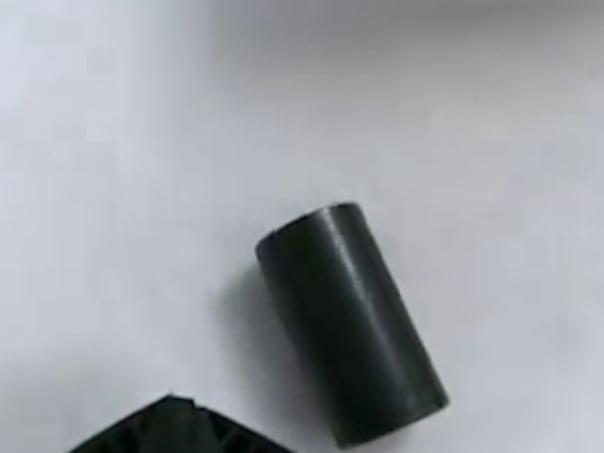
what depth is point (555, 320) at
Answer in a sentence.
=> The depth is 15.0 cm.
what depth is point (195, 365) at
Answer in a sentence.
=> The depth is 14.3 cm.
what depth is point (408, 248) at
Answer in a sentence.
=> The depth is 15.1 cm.
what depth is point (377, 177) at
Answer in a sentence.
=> The depth is 15.4 cm.
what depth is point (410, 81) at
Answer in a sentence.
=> The depth is 15.9 cm.
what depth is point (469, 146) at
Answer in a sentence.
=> The depth is 15.7 cm.
